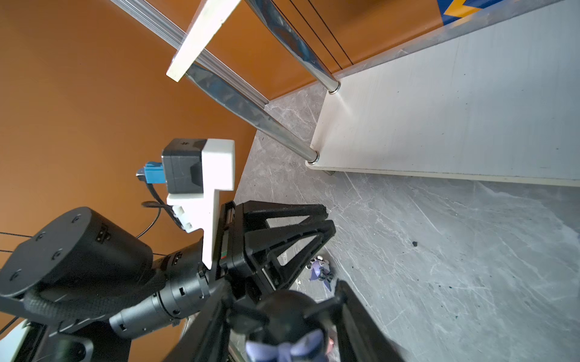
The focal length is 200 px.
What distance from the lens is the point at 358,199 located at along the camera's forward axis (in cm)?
39.0

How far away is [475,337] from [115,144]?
81.2 centimetres

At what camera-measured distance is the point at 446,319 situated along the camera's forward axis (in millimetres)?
250

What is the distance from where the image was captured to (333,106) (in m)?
0.434

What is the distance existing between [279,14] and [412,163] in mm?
306

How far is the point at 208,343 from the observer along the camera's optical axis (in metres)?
0.066

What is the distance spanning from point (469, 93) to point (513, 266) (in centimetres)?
19.6

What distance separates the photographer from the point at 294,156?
0.581 metres

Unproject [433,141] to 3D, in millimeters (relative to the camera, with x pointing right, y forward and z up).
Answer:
(199, 269, 42)

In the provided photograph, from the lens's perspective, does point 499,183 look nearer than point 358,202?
Yes

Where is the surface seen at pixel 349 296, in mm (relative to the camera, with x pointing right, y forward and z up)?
(26, 80, -45)

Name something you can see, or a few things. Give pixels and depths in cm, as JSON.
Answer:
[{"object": "held figurine", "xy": [282, 329], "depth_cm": 8.3}]

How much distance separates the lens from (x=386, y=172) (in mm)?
309

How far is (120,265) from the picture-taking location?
149 millimetres

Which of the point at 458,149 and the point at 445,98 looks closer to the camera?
the point at 458,149

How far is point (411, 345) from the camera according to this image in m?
0.264

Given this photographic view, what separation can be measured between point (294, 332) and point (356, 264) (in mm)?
307

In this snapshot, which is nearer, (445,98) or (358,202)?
(445,98)
